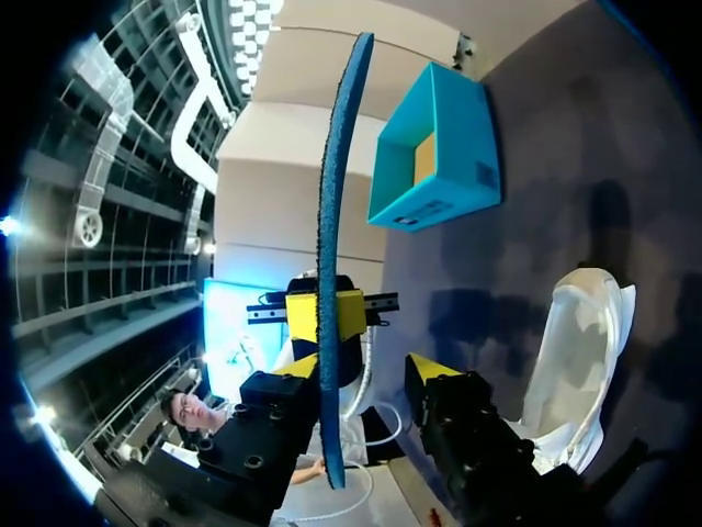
Input: From this vantage point, how far off is pixel <360, 157>? Answer in a sentence.
Output: In this image, the depth of pixel <360, 157> is roughly 1.61 m.
Input: Estimate the distance from the camera to pixel <194, 306>. Tell me briefly.
Output: Pixel <194, 306> is at a depth of 4.85 m.
Input: Distance of pixel <433, 260> from the lens? Answer in a sentence.
Output: As far as I can tell, pixel <433, 260> is 0.55 m from the camera.
Input: Range to pixel <294, 80>? Tell me briefly.
Output: The distance between the lens and pixel <294, 80> is 1.45 m.
Input: quick q: pixel <364, 283> under 5.1 m from the cam?
Output: Yes.
